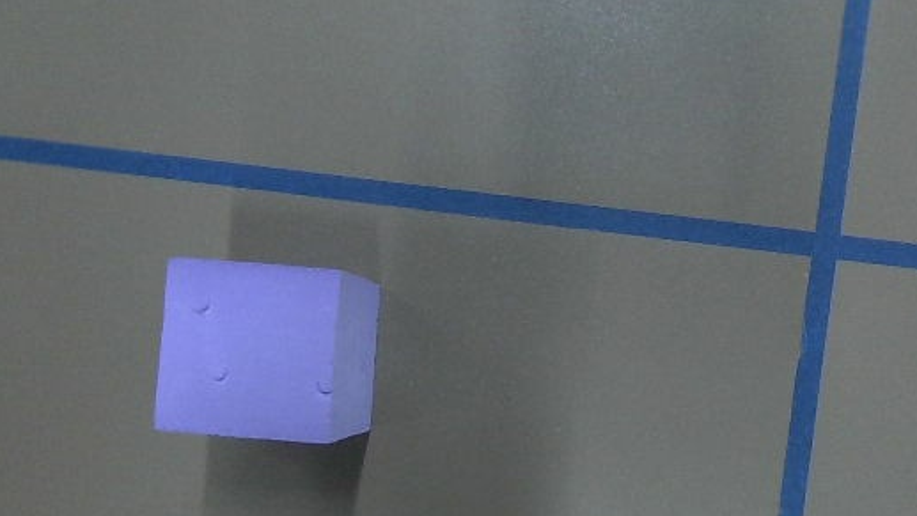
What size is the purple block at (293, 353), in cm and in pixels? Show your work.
Actual size ~ 7.7 cm
Endpoints: (162, 343), (372, 360)
Size in the image = sqrt((372 - 162)**2 + (360 - 343)**2) = 211 px
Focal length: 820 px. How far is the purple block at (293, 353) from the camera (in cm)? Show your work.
Distance from the camera = focal length * actual size / size in the image = 820 * 7.7 / 211 = 29.9 cm
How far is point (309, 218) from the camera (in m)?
0.343
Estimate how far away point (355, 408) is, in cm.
31.3
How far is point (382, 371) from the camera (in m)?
0.340
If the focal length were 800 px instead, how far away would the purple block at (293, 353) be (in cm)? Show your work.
Distance from the camera = focal length * actual size / size in the image = 800 * 7.7 / 211 = 29.2 cm
